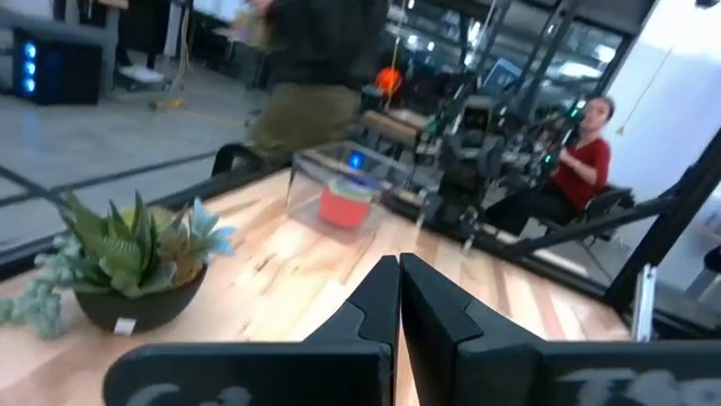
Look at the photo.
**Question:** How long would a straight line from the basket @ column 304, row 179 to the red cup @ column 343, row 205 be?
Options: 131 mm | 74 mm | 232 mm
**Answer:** 74 mm

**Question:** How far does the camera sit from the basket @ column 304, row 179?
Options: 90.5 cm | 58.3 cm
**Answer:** 58.3 cm

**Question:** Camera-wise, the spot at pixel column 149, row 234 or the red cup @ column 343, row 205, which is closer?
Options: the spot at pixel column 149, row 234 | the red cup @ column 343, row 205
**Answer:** the spot at pixel column 149, row 234

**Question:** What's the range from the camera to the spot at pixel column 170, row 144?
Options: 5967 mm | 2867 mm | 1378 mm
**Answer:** 2867 mm

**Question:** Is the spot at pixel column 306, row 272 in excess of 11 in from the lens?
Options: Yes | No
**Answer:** Yes

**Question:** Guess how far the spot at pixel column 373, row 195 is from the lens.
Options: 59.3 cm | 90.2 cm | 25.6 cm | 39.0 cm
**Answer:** 59.3 cm

